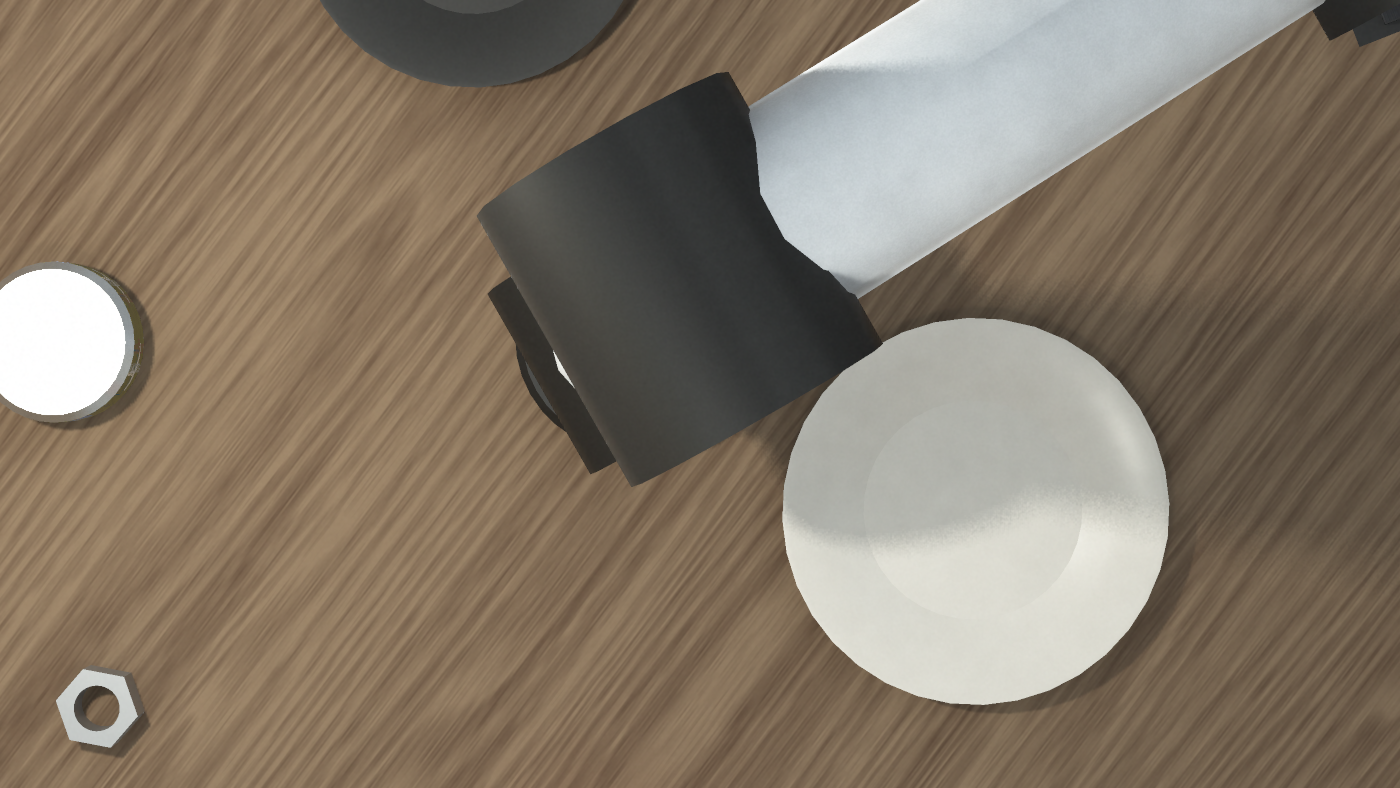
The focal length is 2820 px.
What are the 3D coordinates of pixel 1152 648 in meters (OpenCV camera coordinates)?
(0.245, 0.138, 1.524)

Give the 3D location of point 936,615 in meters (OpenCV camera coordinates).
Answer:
(0.127, 0.119, 1.518)

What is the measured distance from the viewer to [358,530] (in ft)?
4.988

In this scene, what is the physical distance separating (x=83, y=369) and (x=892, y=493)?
1.426 ft

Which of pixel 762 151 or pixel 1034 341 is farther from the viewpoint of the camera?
pixel 1034 341

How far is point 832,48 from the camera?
4.980 ft

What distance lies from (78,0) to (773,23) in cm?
37.4

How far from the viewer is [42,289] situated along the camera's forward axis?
1.482 m

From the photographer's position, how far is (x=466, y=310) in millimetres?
1519

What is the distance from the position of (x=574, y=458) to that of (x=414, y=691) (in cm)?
15.3

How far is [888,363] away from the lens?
1.505 meters

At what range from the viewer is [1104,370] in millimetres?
1502

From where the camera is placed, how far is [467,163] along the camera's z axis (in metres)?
1.518

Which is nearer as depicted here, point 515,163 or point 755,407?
point 755,407

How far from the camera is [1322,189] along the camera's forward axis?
4.989 ft

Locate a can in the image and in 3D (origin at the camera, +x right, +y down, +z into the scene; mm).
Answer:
[66, 342], at (-333, -27, 1483)

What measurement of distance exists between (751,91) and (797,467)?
20.4 centimetres
